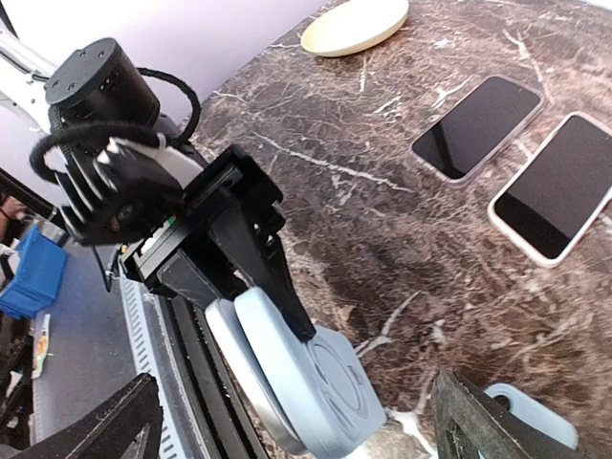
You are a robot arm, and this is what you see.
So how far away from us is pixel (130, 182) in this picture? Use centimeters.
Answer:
about 9.9 centimeters
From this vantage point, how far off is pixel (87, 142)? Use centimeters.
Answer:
about 9.5 centimeters
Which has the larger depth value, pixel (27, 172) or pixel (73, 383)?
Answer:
pixel (27, 172)
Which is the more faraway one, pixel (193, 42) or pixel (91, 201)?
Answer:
pixel (193, 42)
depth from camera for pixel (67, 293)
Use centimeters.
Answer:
about 56.1 centimeters
